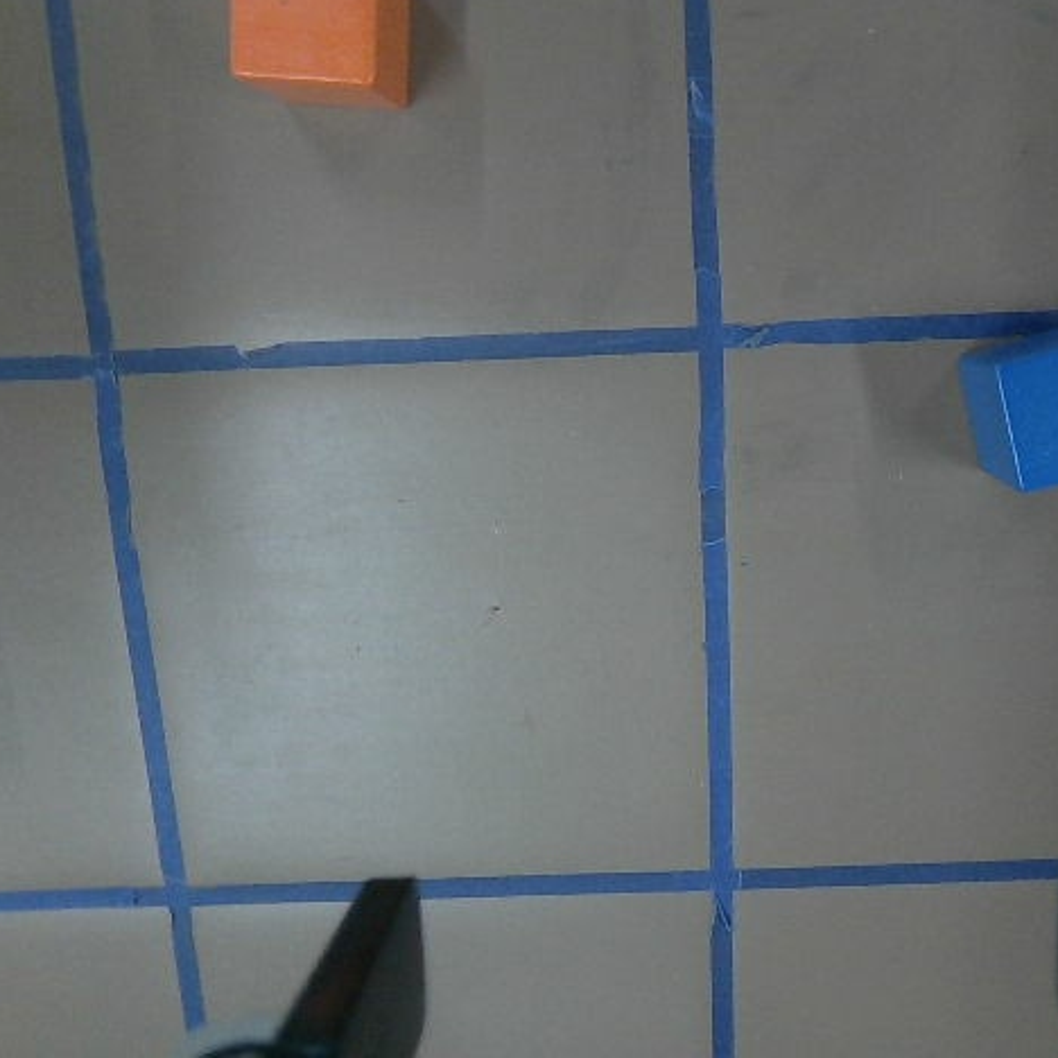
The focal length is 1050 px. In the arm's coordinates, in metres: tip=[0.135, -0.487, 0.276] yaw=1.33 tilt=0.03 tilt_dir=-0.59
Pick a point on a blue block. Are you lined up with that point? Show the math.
Blue block: pixel (1054, 401)
Where the gripper would land: (692, 561)
Gap right in the image ≈ 0.128 m
Gap up in the image ≈ 0.065 m
Image right, in the arm's axes = (cos(yaw), sin(yaw)) = (cos(1.33), sin(1.33)) = (0.238, 0.971)
Image up, in the arm's axes = (-sin(yaw), cos(yaw)) = (-0.971, 0.238)
Move = gap right · image right + gap up · image up = 0.128 · (0.238, 0.971) + 0.065 · (-0.971, 0.238) = (-0.033, 0.140) m
Target = tip + move = (0.135, -0.487) + (-0.033, 0.140) = (0.102, -0.347) m
Length of the move = √((-0.033)² + 0.140²) = 0.144 m
Lined up (within 0.02 m)? 0.144 ≥ 0.02, so no
